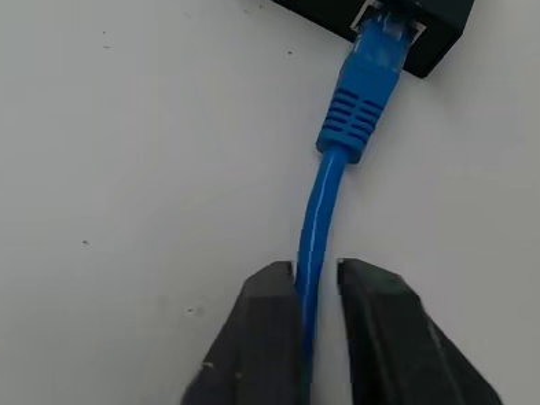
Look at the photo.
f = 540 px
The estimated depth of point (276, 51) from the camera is 12 cm.
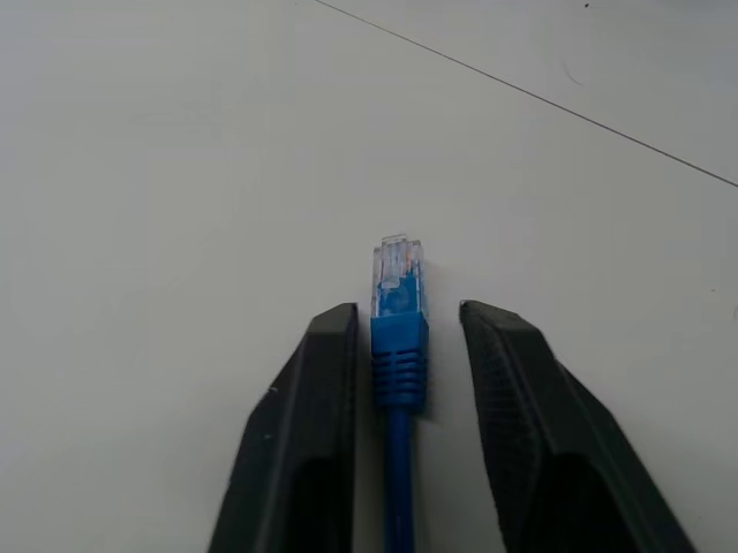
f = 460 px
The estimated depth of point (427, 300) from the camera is 12 cm.
